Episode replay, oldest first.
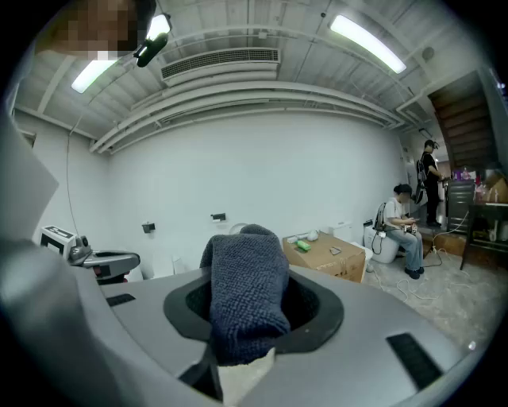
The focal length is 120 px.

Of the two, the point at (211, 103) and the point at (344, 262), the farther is the point at (211, 103).
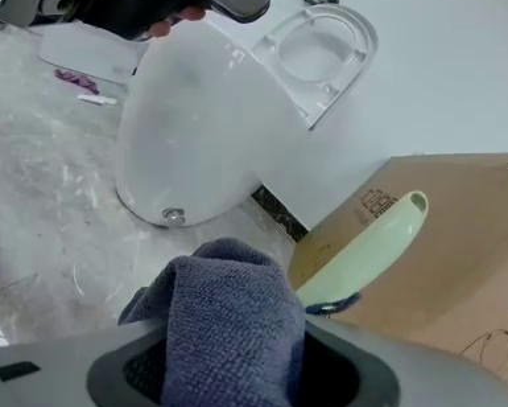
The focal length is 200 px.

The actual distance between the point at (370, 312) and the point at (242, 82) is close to 0.41 m.
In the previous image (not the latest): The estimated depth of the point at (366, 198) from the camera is 1.63 m.
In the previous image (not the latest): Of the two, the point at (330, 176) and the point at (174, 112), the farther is the point at (330, 176).
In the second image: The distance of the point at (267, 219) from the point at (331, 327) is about 0.93 m.
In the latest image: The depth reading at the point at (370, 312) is 0.27 m.
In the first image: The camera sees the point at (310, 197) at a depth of 1.56 m.
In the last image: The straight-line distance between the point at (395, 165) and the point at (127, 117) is 0.86 m.
